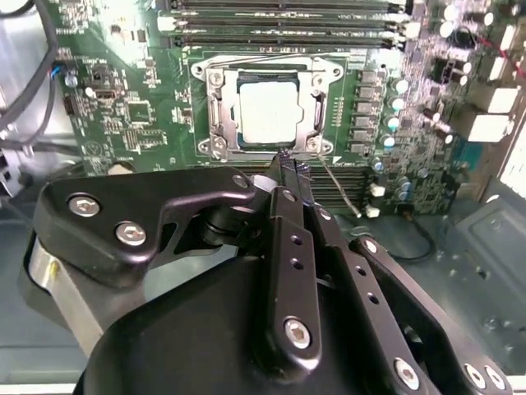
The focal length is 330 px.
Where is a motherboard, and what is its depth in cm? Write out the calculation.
Pixel: (379, 92)
Edge pixels: (66, 108), (510, 108)
Apparent size = 510 − 66 = 444 px
True size ≈ 29.8 cm
Distance from the camera = focal length × true size ÷ apparent size = 330 × 29.8 ÷ 444 = 22.1 cm
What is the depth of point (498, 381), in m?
0.08
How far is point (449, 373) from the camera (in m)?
0.08
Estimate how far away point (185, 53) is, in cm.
21.4
